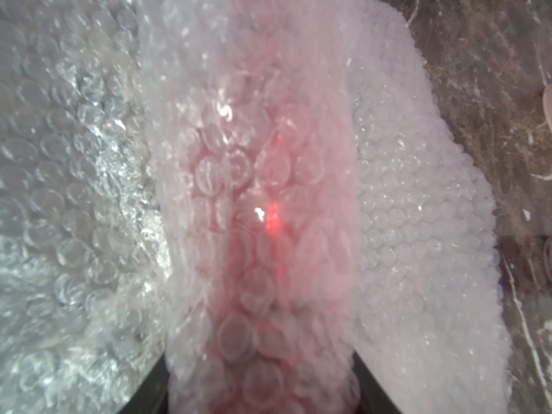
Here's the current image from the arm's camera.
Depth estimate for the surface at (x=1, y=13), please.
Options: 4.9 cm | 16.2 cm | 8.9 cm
8.9 cm
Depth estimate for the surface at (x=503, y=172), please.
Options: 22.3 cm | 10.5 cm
22.3 cm
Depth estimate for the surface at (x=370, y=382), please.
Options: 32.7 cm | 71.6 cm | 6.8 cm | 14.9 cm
6.8 cm
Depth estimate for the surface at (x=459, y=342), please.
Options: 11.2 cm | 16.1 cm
16.1 cm
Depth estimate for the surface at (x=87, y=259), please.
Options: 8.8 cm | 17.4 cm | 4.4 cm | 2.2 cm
8.8 cm
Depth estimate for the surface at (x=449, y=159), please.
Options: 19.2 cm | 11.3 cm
19.2 cm
